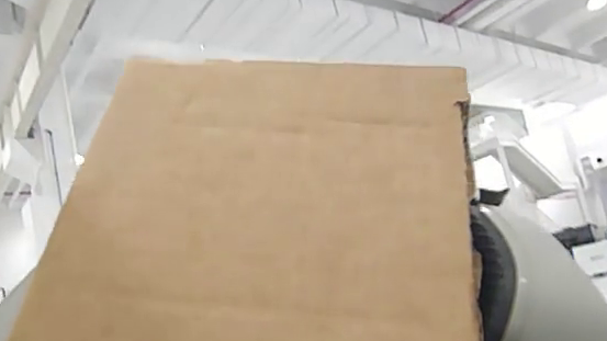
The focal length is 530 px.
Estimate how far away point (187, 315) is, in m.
0.09
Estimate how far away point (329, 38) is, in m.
7.33
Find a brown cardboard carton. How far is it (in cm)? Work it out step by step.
Pixel: (249, 305)
Opposite edges: (33, 275), (474, 291)
Apparent size = √((474 − 33)² + (291 − 275)²) = 441 px
True size ≈ 7.6 cm
Distance from the camera = focal length × true size / apparent size = 530 × 7.6 / 441 = 9.1 cm
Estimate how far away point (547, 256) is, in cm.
9.6
